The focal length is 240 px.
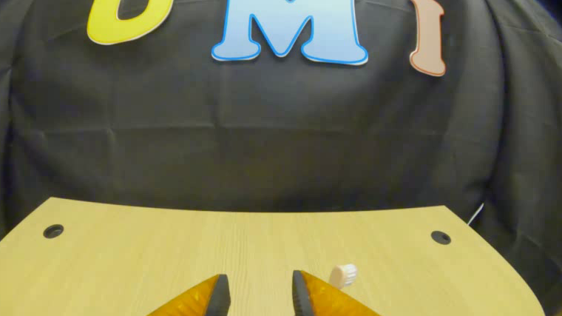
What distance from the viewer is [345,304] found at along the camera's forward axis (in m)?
0.10

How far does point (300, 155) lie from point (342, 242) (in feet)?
1.04

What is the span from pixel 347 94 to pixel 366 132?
0.14m

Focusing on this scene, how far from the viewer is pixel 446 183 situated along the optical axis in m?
0.78

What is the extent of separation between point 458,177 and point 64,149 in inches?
61.62

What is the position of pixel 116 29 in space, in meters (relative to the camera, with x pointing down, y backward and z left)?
(-0.507, -0.522, 0.531)

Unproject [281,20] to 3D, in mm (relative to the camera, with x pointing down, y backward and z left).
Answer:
(-459, -576, -11)

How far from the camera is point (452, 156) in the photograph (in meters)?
0.74

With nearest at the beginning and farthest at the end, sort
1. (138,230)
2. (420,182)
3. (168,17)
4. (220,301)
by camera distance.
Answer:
(220,301) < (138,230) < (168,17) < (420,182)

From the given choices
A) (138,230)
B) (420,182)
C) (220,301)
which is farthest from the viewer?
(420,182)

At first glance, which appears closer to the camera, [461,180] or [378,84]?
[378,84]

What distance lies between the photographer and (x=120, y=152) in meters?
0.64

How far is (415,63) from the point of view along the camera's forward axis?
626 mm

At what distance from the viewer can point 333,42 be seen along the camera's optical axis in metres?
0.60

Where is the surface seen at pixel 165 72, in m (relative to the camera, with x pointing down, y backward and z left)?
(-0.299, -0.601, 0.341)

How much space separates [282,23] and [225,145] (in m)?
0.45

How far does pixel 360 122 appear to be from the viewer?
68.5 centimetres

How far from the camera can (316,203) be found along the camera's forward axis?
74.6 centimetres

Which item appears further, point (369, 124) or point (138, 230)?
point (369, 124)

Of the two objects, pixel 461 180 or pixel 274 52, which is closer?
pixel 274 52

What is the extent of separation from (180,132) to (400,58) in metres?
0.75

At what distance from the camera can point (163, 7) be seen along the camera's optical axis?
0.53 meters

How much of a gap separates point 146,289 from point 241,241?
23.8 centimetres
